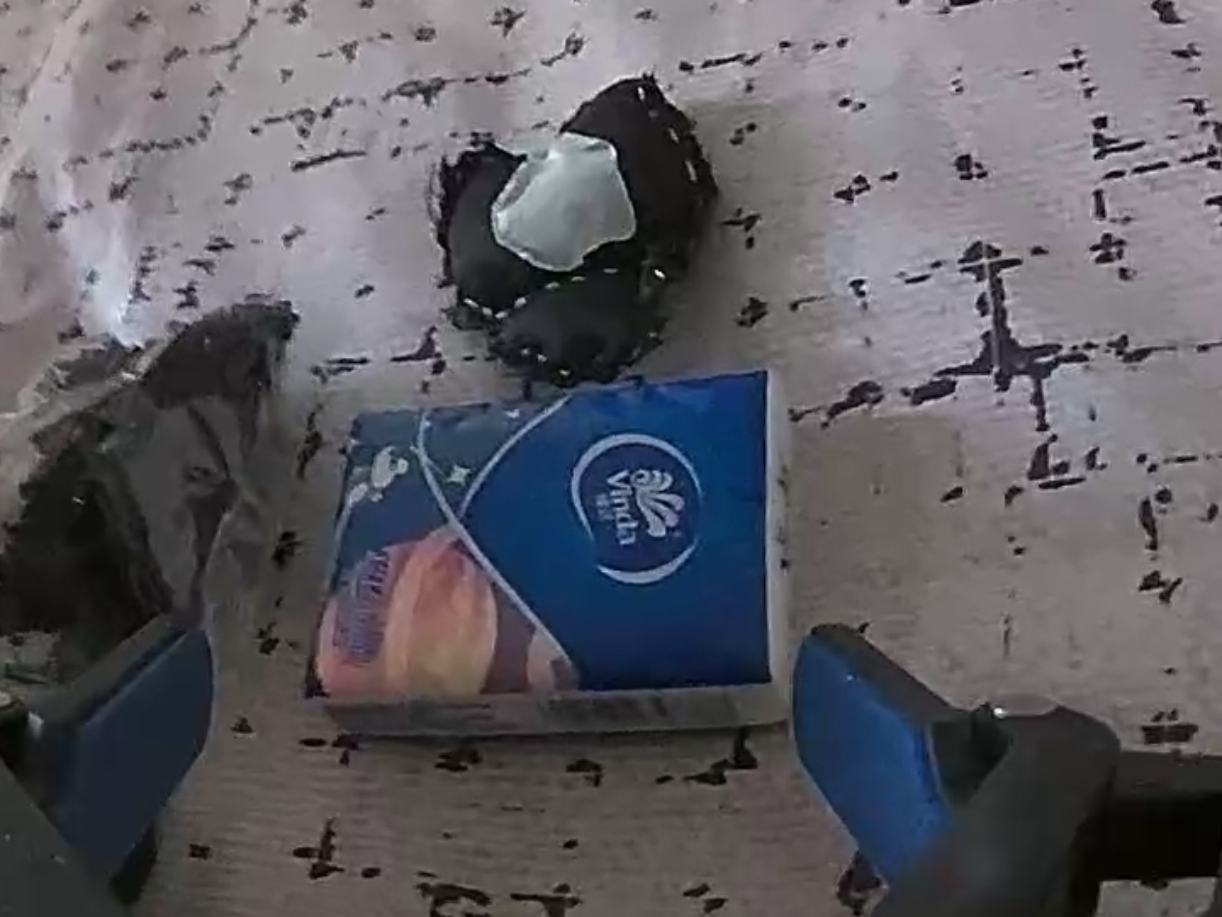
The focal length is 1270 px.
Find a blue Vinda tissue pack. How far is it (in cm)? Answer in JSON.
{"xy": [564, 562], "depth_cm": 17.7}
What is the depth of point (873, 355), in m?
0.195
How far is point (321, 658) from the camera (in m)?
0.185
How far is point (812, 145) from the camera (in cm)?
22.3
